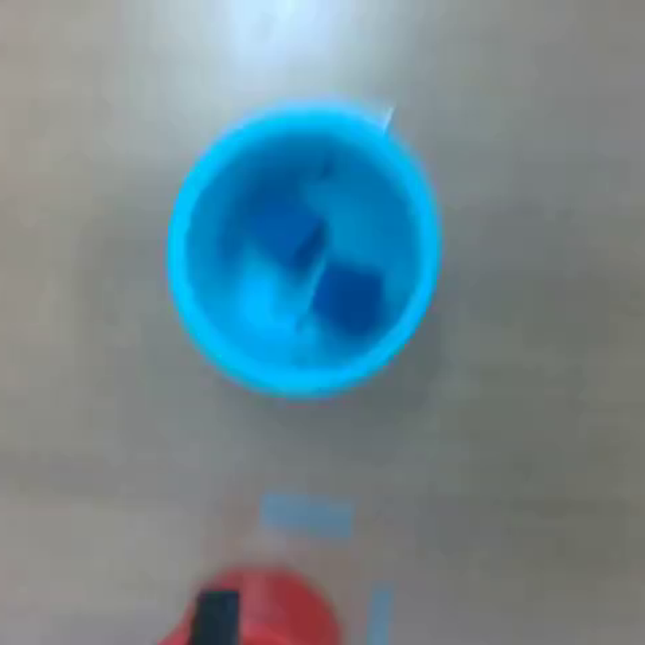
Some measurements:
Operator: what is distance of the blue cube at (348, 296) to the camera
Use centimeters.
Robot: 35.9 centimeters.
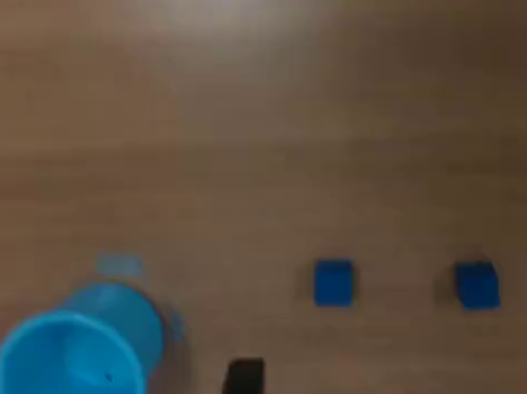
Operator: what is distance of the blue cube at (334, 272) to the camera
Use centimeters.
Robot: 47.5 centimeters.
